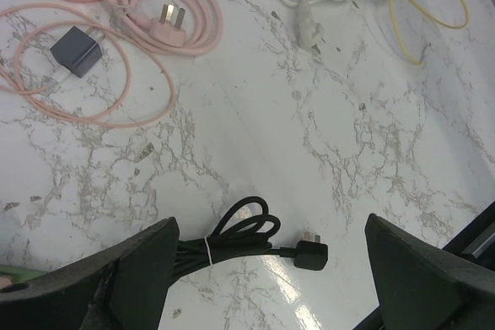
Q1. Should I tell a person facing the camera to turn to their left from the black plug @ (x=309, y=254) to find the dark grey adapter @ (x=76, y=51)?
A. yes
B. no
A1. B

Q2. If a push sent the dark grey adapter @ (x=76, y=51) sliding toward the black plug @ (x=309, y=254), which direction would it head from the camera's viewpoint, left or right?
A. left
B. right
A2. B

